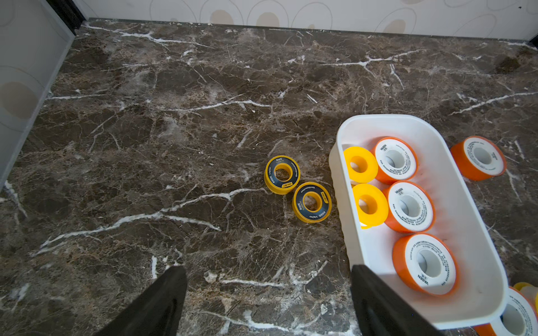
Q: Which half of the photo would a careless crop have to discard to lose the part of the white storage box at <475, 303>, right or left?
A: right
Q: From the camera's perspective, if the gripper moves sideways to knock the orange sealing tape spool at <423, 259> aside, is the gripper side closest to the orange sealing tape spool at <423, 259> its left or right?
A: right
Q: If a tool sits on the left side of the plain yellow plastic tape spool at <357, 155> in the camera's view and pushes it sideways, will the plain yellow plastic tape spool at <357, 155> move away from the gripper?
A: yes
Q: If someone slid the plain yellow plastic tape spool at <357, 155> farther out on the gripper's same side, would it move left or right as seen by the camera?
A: right
